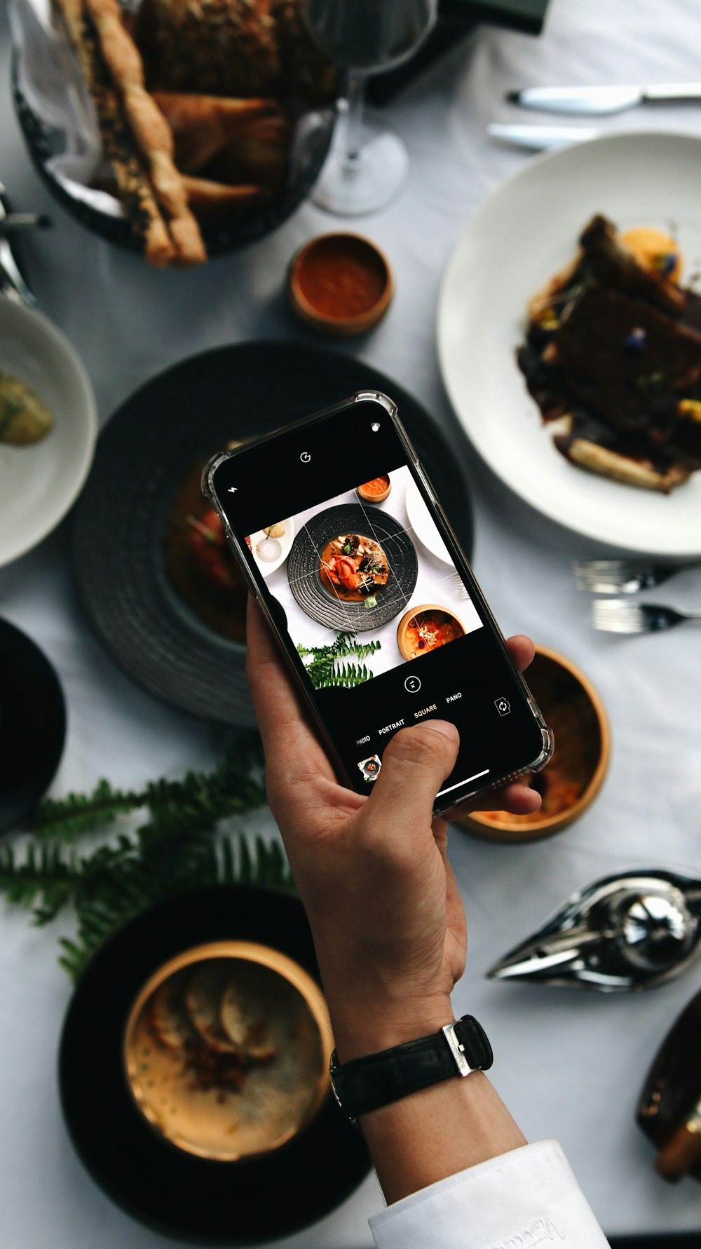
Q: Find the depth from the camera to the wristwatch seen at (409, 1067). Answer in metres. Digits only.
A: 0.509
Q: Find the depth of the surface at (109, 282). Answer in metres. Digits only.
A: 0.734
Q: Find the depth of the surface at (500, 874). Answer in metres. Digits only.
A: 0.702
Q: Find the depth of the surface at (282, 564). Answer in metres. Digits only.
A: 0.558
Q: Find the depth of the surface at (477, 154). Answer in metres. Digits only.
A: 0.758
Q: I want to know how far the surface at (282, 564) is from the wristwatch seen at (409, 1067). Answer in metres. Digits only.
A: 0.220
